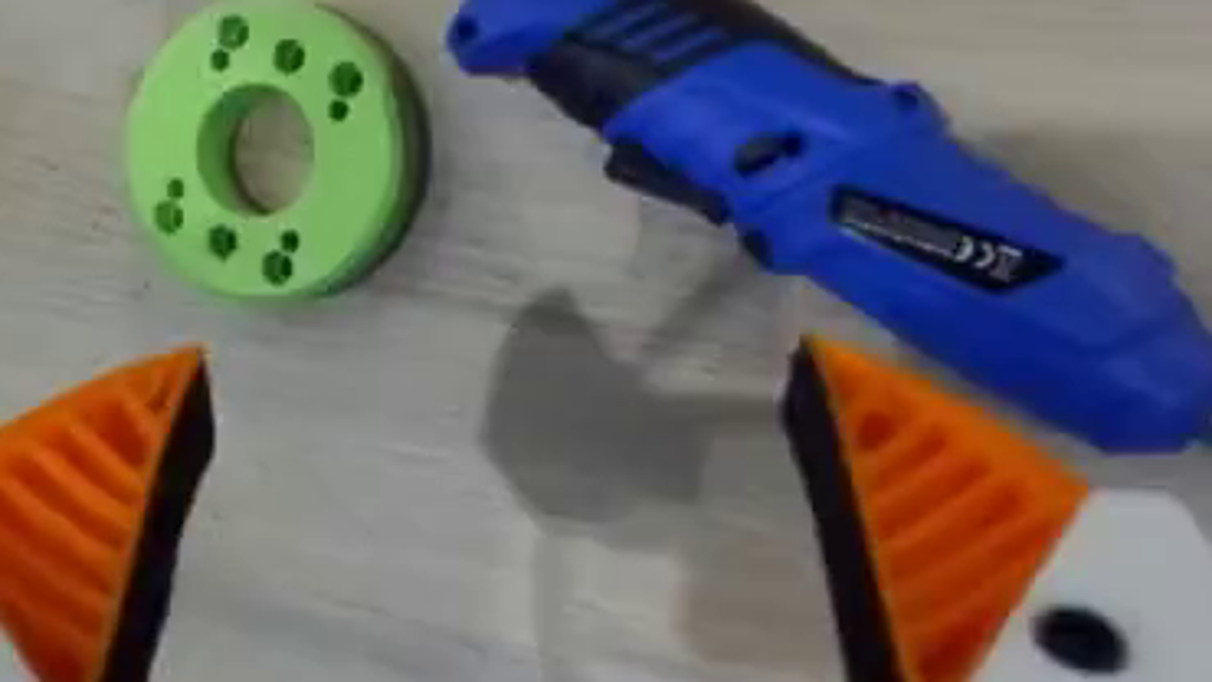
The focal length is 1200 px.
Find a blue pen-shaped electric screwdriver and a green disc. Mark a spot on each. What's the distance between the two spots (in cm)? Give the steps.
Blue pen-shaped electric screwdriver: pixel (804, 149), depth ≈ 28.0 cm
Green disc: pixel (257, 47), depth ≈ 34.4 cm
Difference across the image ≈ 14.5 cm
Depth difference = 34.4 - 28.0 = 6.4 cm
Total distance = √(difference across the image² + depth difference²) = √(14.5² + 6.4²) = 15.8 cm
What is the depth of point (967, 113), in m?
0.310
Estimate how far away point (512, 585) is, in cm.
35.2
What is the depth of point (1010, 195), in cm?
27.3
